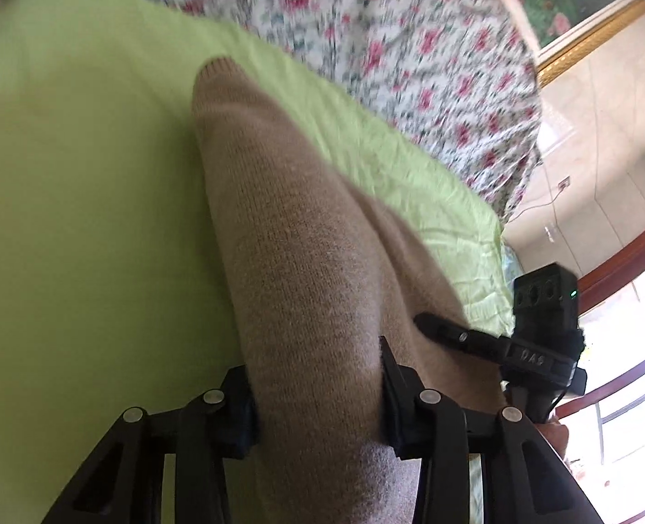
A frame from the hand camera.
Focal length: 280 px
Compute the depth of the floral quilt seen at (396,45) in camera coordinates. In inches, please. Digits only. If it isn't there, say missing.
12.5
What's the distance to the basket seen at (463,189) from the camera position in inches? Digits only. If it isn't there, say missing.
missing
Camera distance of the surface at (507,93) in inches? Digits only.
18.2
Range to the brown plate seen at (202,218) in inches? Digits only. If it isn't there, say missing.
missing
